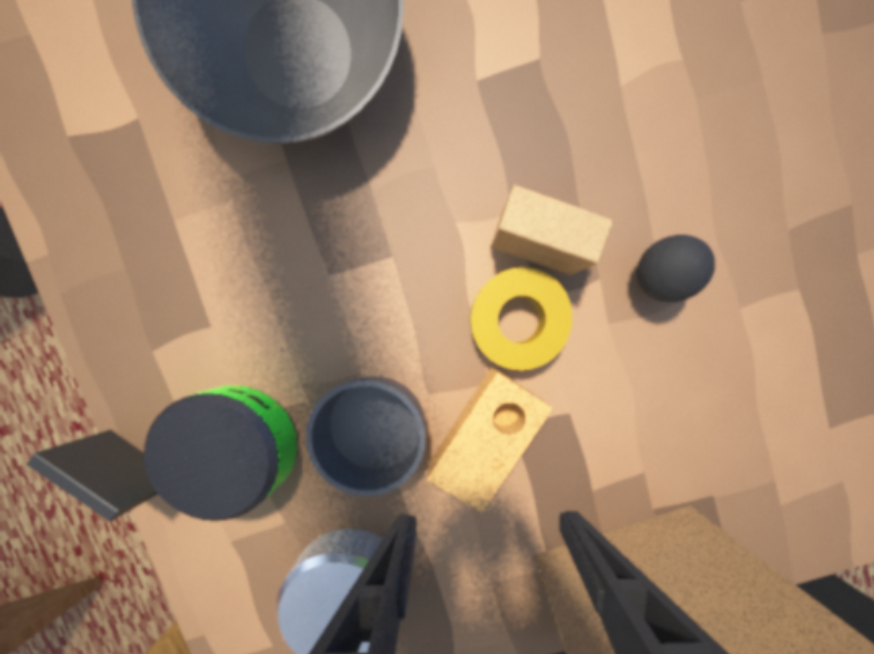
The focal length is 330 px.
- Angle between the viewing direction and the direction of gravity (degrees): 2
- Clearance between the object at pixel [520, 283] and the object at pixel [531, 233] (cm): 0.8
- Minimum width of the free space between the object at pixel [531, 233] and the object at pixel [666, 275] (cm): 3.5
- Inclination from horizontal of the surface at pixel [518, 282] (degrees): 0
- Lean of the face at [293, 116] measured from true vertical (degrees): 56
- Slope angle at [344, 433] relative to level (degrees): 0
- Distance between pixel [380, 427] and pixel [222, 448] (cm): 9.7
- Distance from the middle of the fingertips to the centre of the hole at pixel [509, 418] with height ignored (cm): 2.7
